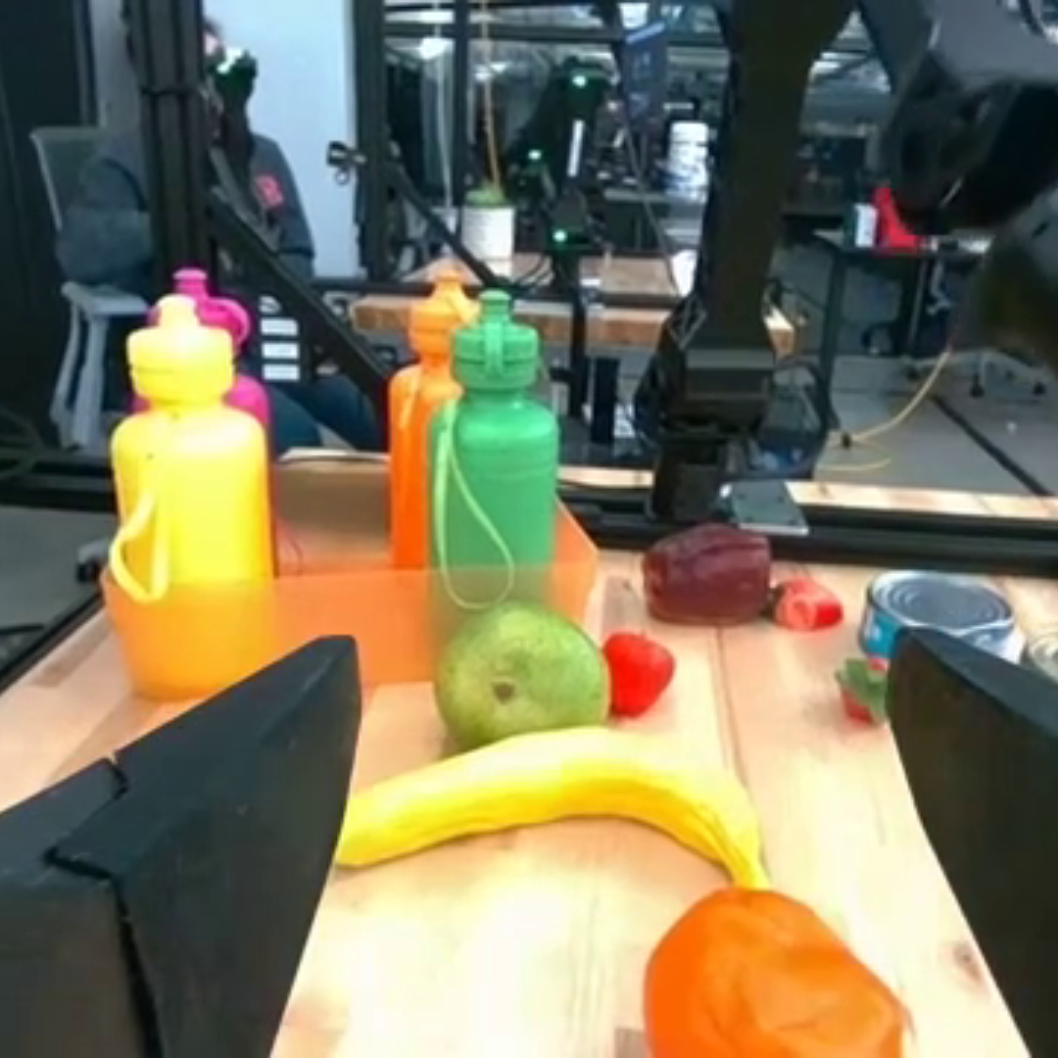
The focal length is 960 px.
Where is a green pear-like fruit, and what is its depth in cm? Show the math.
Pixel: (524, 680)
Edge pixels: (436, 686), (601, 654)
Span in pixels = √((601 − 436)² + (686 − 654)²) = 168 px
Actual span ≈ 7.6 cm
Distance from the camera = focal length × actual span / span in pixels = 960 × 7.6 / 168 = 43.4 cm
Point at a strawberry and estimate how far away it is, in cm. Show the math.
Pixel: (642, 662)
Edge pixels: (639, 636), (639, 715)
Span in pixels = 715 − 636 = 79 px
Actual span ≈ 4.0 cm
Distance from the camera = focal length × actual span / span in pixels = 960 × 4.0 / 79 = 48.6 cm
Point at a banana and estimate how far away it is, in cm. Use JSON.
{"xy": [545, 777], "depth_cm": 39.6}
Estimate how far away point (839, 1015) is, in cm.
25.1
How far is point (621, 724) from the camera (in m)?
0.483
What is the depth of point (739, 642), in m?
0.573
